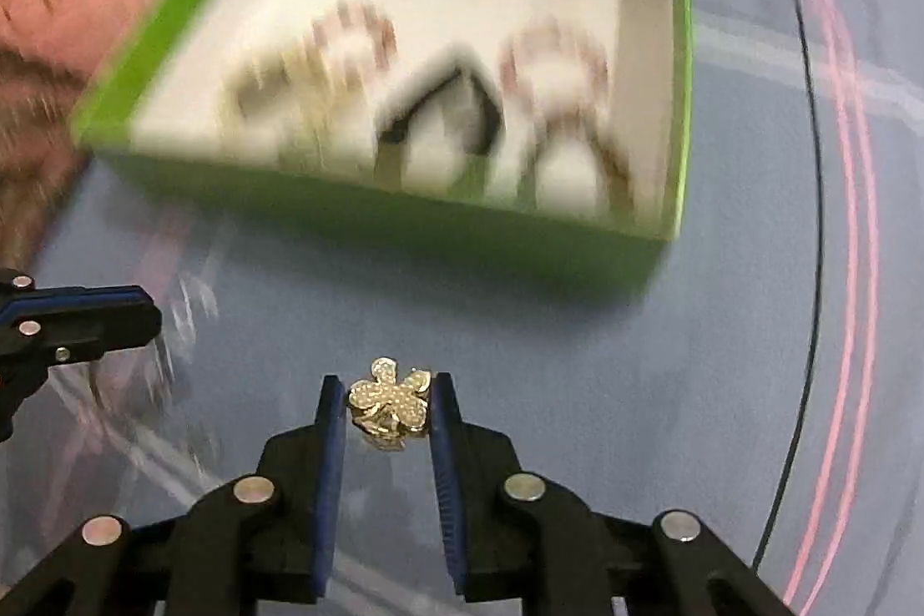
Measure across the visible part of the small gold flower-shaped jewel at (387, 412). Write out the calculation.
Actual size ≈ 2.4 cm
Edges: (385, 450), (390, 359)
Size in the image = √((390 − 385)² + (450 − 359)²) = 91 px
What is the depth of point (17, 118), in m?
0.281
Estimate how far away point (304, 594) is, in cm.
6.4
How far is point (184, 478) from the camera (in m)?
0.216
